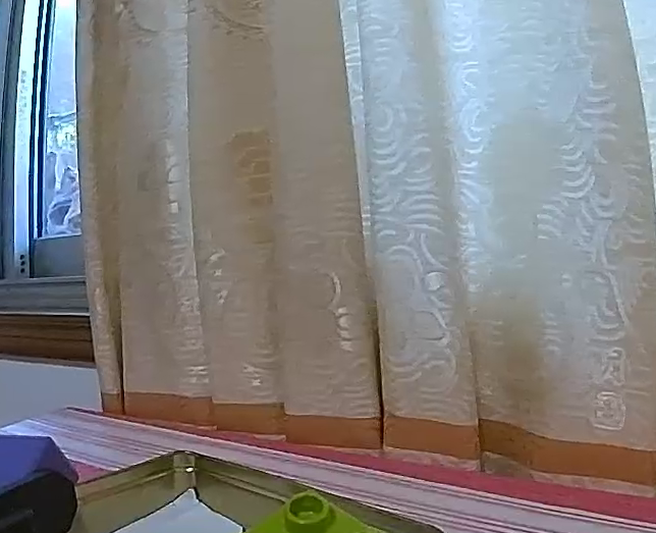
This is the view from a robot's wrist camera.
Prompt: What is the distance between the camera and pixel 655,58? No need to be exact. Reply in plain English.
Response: Pixel 655,58 appears at a camera distance of 434 mm.

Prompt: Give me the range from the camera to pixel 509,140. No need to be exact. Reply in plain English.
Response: Pixel 509,140 appears at a camera distance of 504 mm.

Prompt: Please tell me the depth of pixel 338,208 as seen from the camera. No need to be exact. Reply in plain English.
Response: Looking through the camera, pixel 338,208 is about 540 mm away.

